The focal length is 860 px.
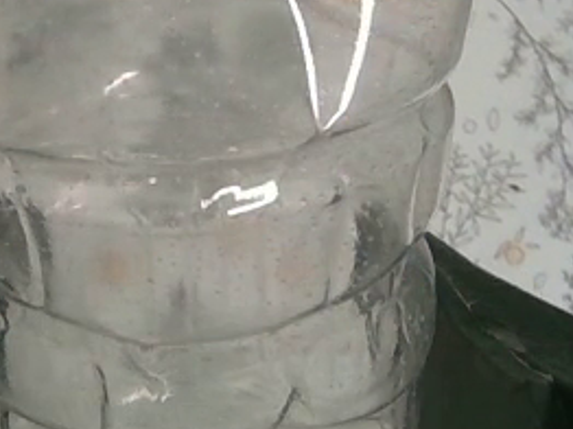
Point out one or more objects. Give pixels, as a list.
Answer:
- colourless bottle (171, 18)

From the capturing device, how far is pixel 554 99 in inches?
16.01

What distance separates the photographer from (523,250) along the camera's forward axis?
1.259 ft

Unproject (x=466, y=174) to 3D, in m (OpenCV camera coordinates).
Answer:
(0.080, -0.019, 0.398)

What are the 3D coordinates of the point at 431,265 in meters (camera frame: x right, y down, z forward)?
(0.018, 0.006, 0.114)

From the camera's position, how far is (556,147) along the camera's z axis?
39.8 centimetres

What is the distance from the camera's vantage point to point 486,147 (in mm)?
401

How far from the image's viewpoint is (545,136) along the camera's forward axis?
0.401 metres

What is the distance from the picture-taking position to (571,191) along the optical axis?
15.40 inches

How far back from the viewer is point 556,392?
78 mm

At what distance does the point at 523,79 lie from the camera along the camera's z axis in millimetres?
411
